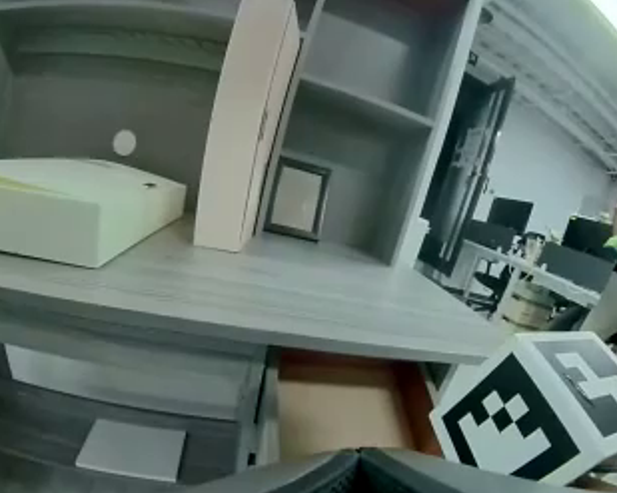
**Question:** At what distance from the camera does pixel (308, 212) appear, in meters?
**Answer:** 0.613 meters

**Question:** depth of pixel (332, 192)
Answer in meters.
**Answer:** 0.639 meters

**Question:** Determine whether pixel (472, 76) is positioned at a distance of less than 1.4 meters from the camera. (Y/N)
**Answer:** N

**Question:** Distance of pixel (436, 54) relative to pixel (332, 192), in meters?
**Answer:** 0.359 meters

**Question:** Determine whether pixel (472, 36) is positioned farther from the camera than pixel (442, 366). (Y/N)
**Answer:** Y

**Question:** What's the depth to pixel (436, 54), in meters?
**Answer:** 0.551 meters

